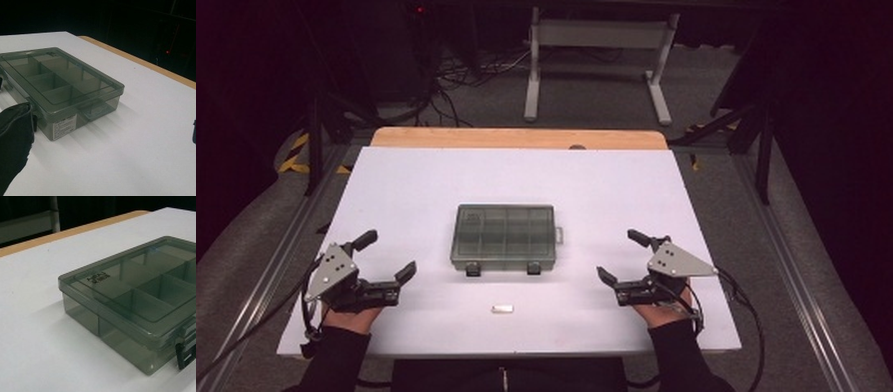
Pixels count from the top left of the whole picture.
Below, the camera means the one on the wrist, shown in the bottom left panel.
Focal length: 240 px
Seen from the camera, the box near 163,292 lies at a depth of 286 mm.
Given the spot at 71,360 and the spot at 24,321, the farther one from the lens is the spot at 24,321.
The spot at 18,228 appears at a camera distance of 1605 mm.
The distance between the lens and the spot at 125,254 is 325 mm.
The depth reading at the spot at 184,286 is 266 mm.
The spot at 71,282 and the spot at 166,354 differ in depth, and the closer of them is the spot at 166,354.
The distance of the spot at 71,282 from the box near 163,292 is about 106 mm.
